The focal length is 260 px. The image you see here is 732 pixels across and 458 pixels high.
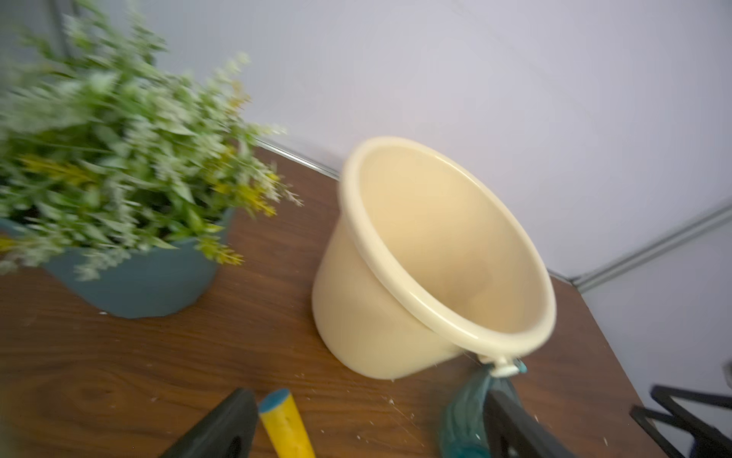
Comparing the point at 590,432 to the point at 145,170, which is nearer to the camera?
the point at 145,170

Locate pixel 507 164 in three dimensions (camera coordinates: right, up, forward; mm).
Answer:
(278, 151, 503)

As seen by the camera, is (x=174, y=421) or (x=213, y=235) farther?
(x=174, y=421)

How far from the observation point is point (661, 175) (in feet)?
1.66

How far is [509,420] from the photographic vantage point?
0.07 metres

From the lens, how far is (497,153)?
48.7 cm

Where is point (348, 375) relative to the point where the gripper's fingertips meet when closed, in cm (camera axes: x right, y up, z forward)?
(-2.1, -8.7, 19.9)

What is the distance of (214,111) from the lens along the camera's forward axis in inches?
5.89

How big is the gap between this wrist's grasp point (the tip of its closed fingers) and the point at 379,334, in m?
0.12

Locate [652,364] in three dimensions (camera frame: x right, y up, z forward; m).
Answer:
(0.663, -0.251, 0.591)

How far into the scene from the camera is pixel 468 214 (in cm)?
31.4

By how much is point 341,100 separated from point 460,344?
405 mm

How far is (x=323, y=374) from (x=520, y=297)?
218 millimetres

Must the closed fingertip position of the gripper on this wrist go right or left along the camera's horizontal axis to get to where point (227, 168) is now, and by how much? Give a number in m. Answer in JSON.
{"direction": "left", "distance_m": 0.089}

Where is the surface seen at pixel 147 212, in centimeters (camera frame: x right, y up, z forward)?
(-12.5, 1.9, 14.7)

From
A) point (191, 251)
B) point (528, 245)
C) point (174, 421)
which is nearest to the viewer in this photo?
point (191, 251)

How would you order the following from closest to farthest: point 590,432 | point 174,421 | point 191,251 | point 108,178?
point 108,178 < point 191,251 < point 174,421 < point 590,432

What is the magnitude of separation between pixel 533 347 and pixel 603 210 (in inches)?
23.11

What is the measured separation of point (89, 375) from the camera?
201 millimetres

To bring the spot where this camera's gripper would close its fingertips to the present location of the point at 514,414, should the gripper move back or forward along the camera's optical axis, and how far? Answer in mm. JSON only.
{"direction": "back", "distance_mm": 19}

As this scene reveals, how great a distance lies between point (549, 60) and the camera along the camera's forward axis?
384 millimetres

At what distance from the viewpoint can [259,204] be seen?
6.93 inches

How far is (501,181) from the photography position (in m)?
0.53

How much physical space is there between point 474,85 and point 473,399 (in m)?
0.42

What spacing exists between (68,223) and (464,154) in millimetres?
518

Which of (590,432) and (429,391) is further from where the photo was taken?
(590,432)

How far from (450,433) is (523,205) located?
0.48 metres
